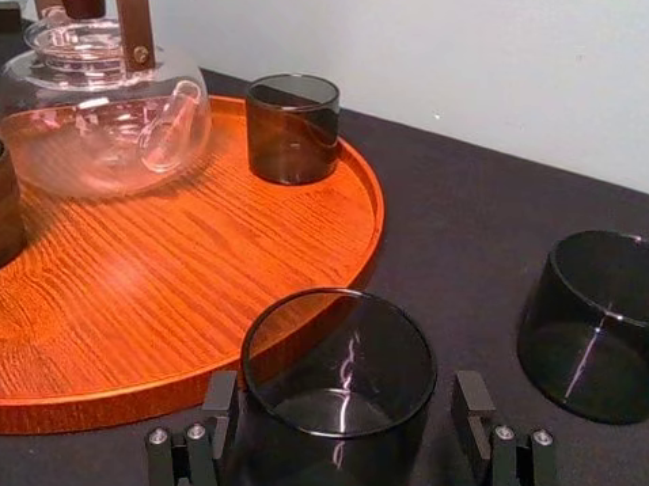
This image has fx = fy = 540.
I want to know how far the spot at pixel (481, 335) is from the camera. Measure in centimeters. 27 cm.
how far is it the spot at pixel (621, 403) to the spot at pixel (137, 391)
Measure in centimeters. 20 cm.
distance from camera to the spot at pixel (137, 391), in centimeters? 21 cm.
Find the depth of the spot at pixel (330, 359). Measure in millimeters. 233 mm.
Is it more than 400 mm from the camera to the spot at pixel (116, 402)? Nope.
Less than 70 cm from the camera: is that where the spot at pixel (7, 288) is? Yep.
